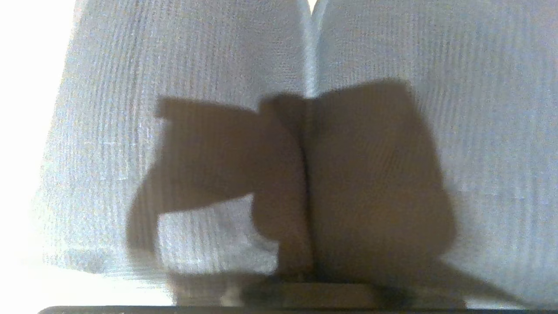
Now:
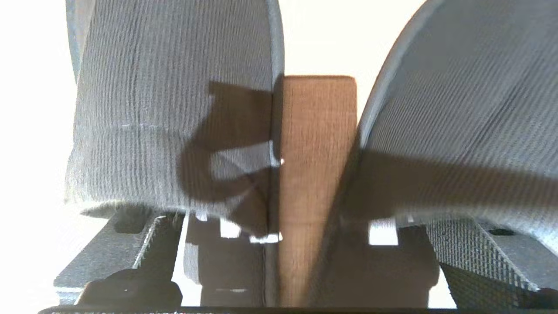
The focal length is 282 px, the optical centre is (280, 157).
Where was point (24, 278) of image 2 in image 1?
out of view
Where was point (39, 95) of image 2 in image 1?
out of view
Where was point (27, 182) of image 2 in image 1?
out of view
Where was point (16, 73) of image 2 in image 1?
out of view
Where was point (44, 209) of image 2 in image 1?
out of view
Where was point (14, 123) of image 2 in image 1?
out of view
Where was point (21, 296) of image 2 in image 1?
out of view
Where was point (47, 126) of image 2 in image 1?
out of view
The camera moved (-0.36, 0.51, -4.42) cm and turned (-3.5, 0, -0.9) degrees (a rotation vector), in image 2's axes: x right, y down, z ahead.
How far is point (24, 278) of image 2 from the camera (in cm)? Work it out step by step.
Same point in image 1: out of view, so can't triangulate
Depth ≈ 15.1 cm
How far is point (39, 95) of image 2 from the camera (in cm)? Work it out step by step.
Same point in image 1: out of view, so can't triangulate
Depth ≈ 14.7 cm
